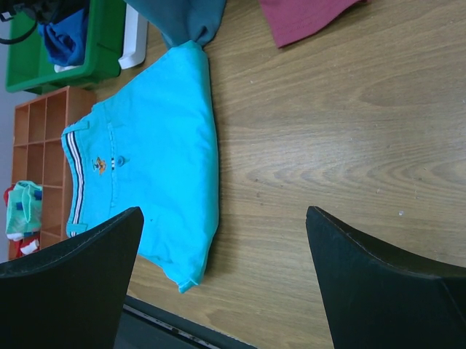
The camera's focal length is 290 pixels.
[request] Determine whether the turquoise garment at column 143, row 152 is within 12 centimetres of the end-effector fingertips. Write 1 for yes and 0 for no.
[reply] 0
